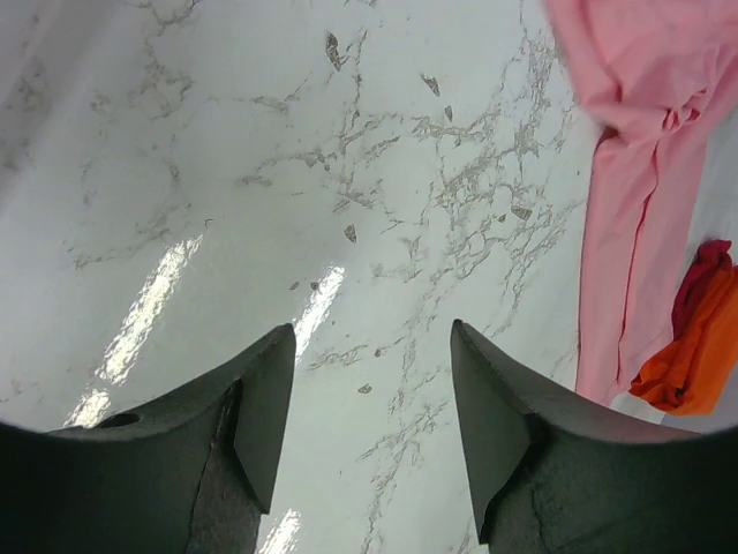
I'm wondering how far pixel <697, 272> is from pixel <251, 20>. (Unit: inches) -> 24.7 inches
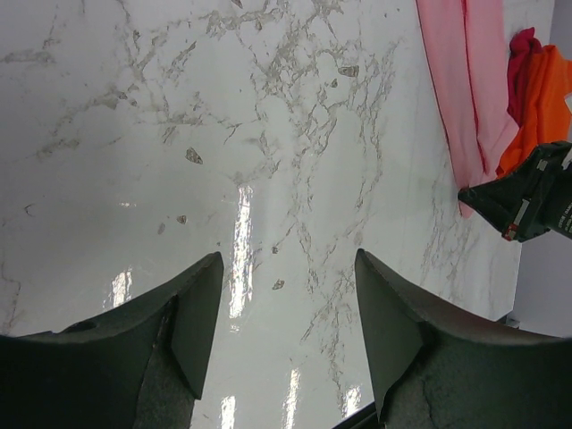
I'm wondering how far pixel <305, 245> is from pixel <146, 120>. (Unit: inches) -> 5.3 inches
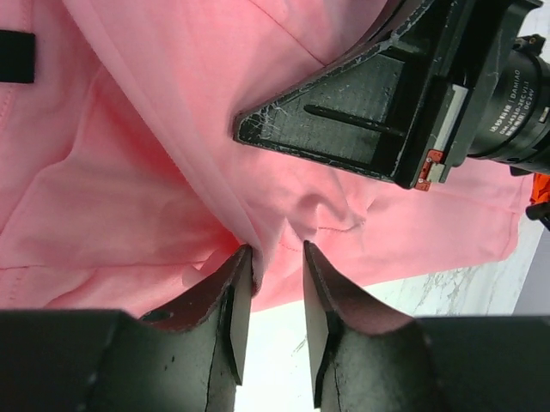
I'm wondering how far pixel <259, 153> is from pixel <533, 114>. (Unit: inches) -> 5.4 inches
